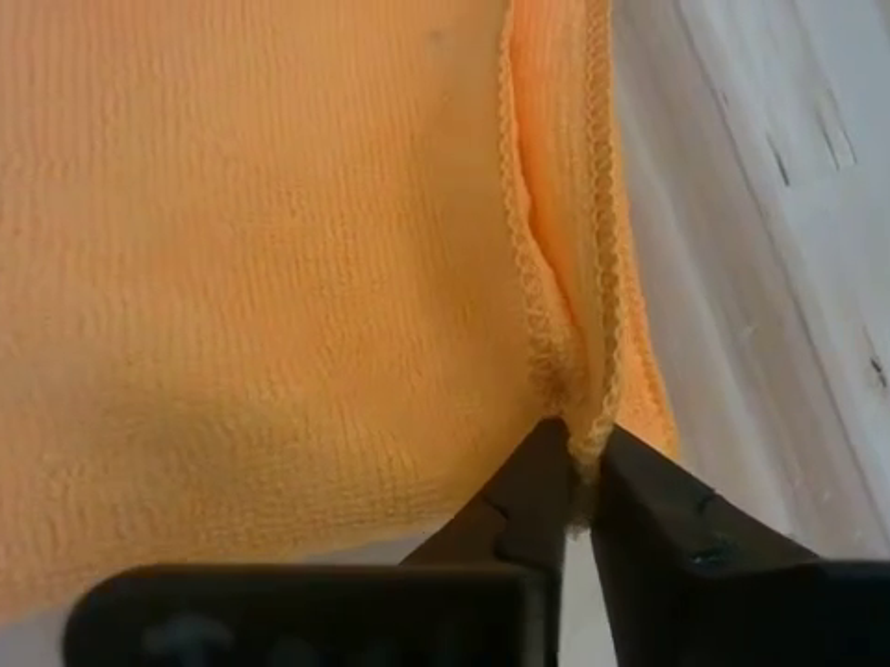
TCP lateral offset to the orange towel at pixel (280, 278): Left: 6 centimetres.
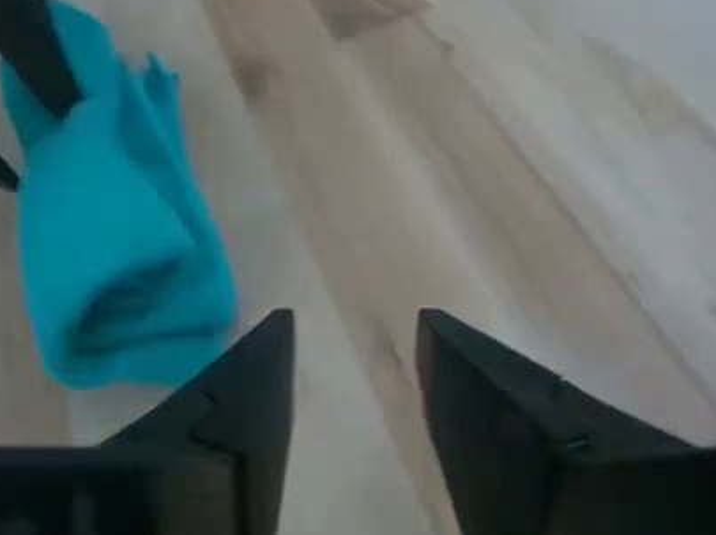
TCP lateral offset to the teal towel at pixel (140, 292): Left: 6 centimetres.
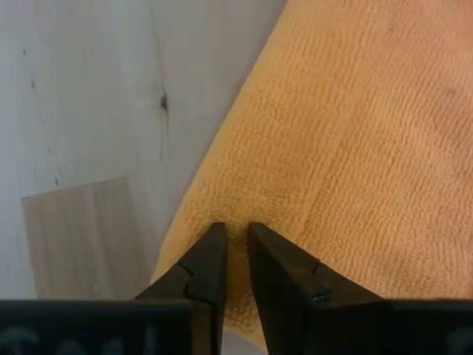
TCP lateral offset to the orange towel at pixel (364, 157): Right: 5 centimetres.
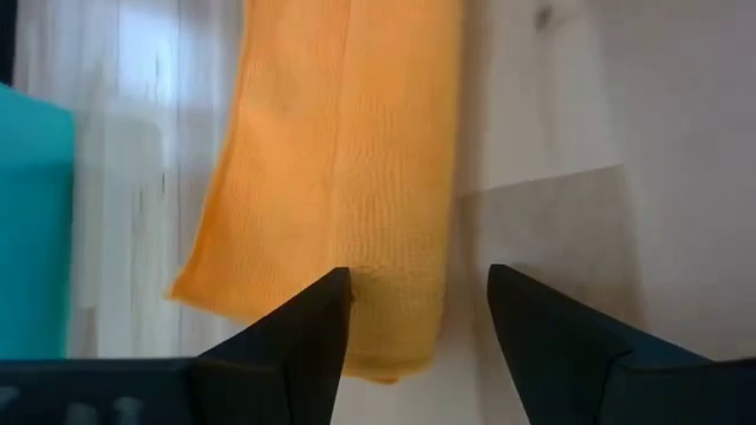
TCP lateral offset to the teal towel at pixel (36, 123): Left: 27 centimetres.
